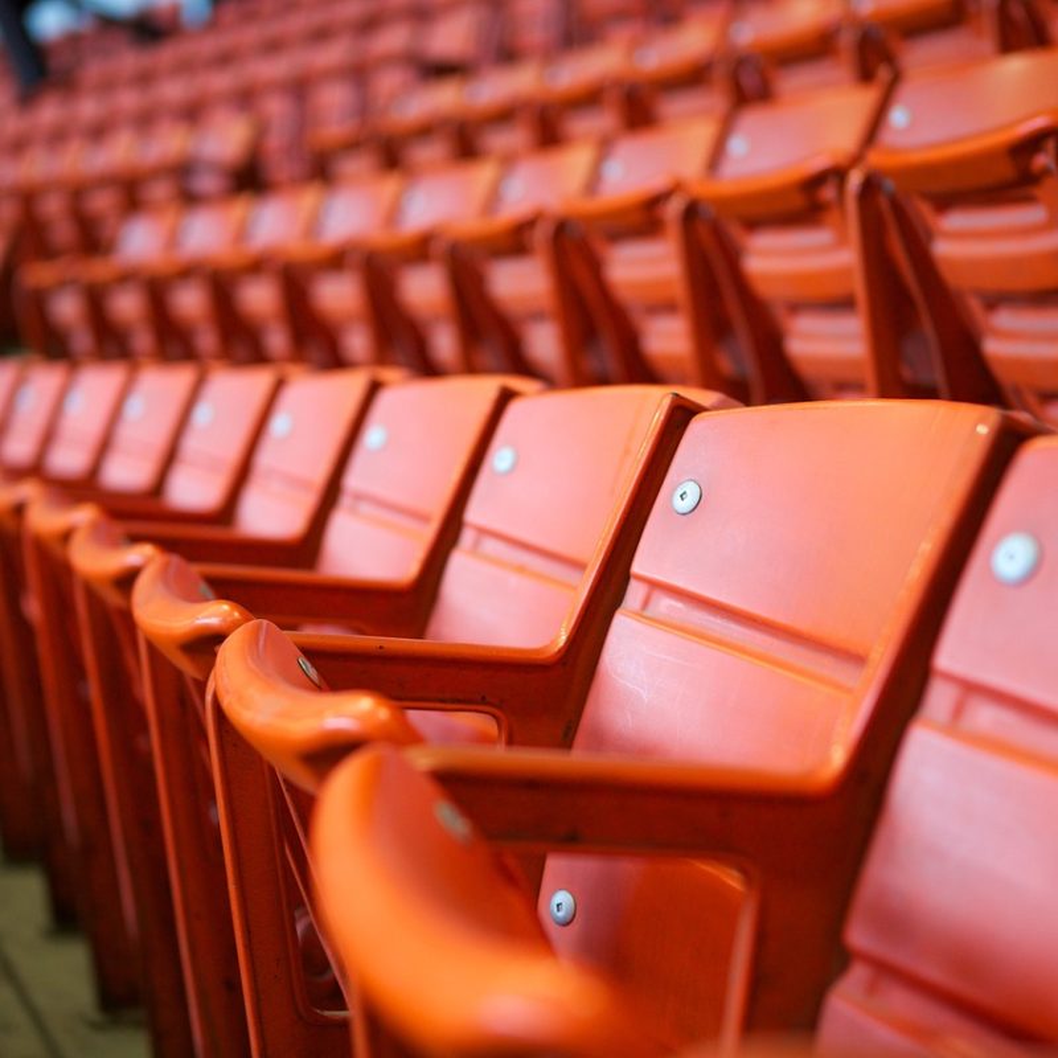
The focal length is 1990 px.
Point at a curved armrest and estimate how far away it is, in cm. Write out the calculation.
Pixel: (626, 800)
Edges: (411, 761), (816, 808)
Size in pixels = sqrt((816 - 411)^2 + (808 - 761)^2) = 408 px
True size ≈ 32.4 cm
Distance from the camera = focal length * true size / size in pixels = 1990 * 32.4 / 408 = 158.0 cm
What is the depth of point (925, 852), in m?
1.629
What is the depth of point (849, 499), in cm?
178.2
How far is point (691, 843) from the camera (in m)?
1.598
